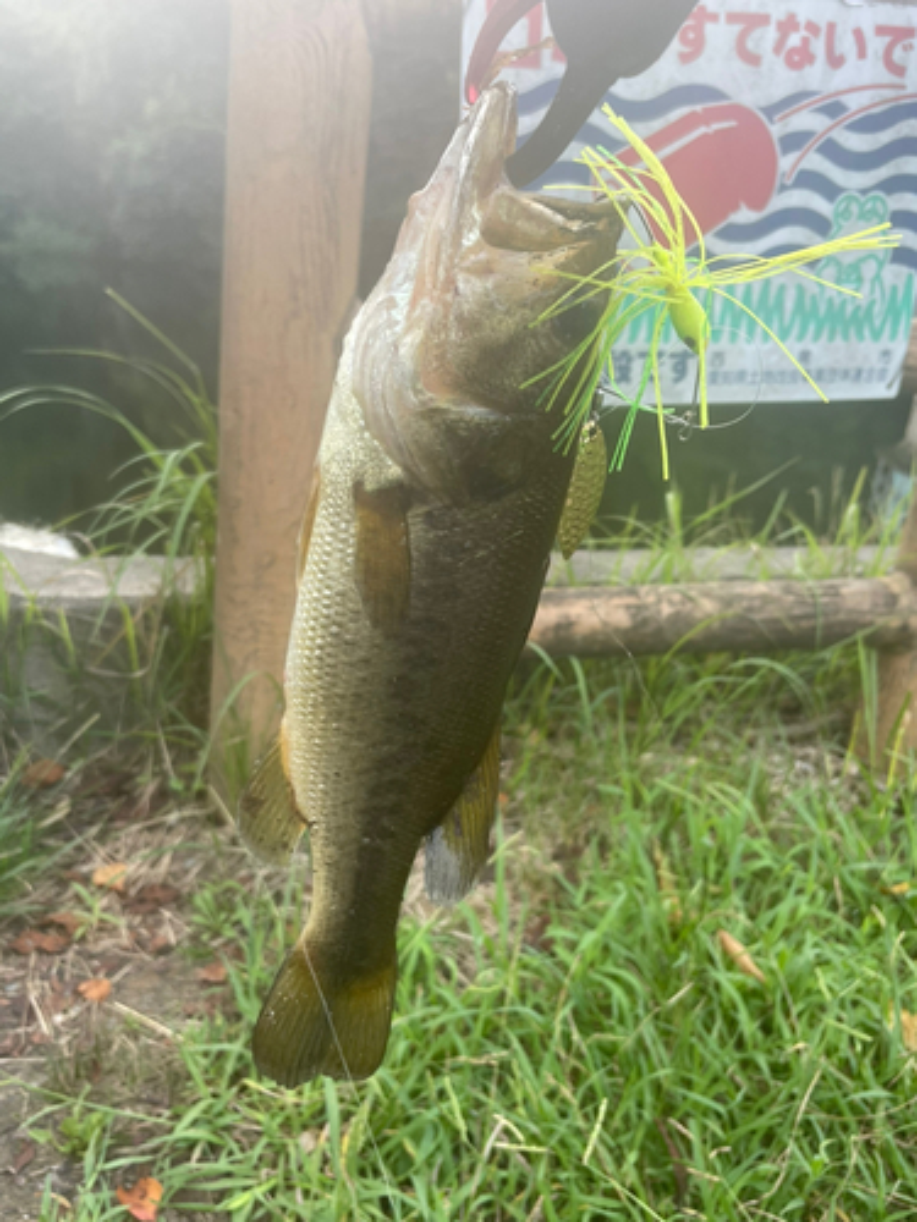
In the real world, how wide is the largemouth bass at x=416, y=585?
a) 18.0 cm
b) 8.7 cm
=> b) 8.7 cm
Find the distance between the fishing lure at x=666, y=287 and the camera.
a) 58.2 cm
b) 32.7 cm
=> a) 58.2 cm
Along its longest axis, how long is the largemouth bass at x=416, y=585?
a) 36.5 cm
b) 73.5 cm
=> a) 36.5 cm
